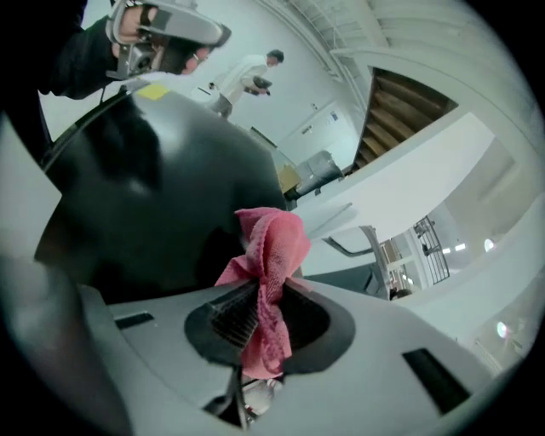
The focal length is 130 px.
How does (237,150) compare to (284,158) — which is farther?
(284,158)

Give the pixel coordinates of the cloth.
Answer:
[271,256]

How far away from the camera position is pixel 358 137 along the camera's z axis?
317.7cm

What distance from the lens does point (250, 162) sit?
10.51 inches

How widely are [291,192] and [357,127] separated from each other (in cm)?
308.0

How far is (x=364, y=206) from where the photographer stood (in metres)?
1.123

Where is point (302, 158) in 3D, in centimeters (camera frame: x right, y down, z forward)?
(105.2, -182.6, 390.8)

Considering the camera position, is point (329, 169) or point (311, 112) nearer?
point (329, 169)

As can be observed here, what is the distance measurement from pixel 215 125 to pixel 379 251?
1.216 m

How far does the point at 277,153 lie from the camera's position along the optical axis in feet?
11.832

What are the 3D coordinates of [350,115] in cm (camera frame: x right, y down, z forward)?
(217.0, -270.2, 262.5)

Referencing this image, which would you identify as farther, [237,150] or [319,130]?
[319,130]

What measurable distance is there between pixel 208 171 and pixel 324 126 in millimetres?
3980

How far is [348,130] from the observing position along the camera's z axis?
3021mm

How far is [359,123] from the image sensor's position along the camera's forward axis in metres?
2.791

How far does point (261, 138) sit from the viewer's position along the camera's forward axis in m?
3.188

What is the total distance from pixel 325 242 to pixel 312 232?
0.235m

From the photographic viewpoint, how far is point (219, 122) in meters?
0.243
